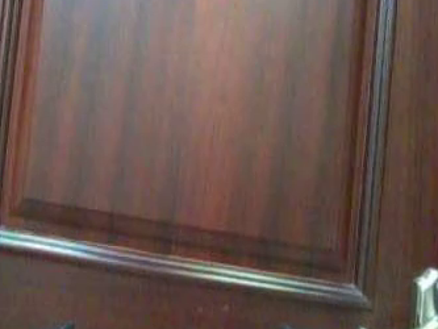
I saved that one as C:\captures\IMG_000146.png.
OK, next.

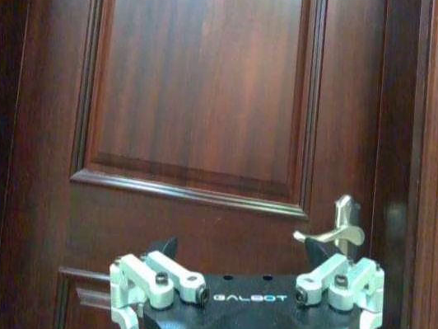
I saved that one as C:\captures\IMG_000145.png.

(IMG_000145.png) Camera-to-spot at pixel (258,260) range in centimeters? 46.7 cm.
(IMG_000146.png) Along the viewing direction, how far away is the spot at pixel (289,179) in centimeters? 48.1 cm.
